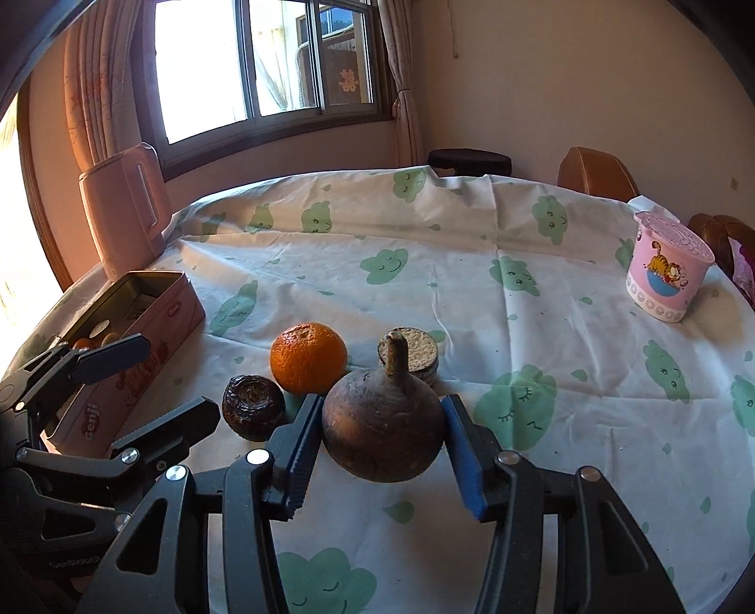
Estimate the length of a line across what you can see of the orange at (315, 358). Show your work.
Actual span ≈ 4.6 cm
Edges: (269, 358), (348, 358)
Apparent span = 348 - 269 = 79 px
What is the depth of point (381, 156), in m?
1.917
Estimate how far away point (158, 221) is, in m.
0.352
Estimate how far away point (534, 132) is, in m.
1.602
